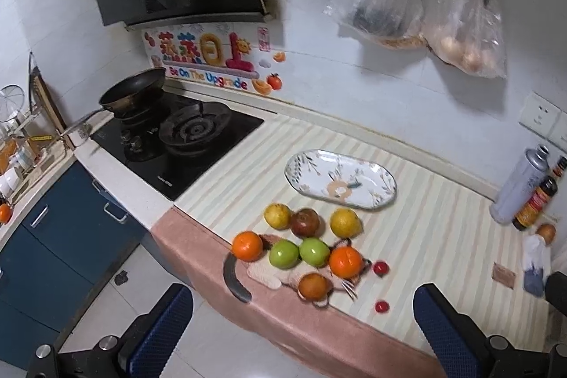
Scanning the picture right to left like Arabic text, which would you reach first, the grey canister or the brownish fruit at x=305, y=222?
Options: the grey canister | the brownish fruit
the grey canister
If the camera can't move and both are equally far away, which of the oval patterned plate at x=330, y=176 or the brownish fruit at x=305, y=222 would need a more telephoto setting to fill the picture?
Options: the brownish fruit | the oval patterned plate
the brownish fruit
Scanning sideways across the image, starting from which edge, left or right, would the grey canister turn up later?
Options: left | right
left
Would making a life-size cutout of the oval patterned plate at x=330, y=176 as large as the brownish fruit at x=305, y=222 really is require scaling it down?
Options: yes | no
yes
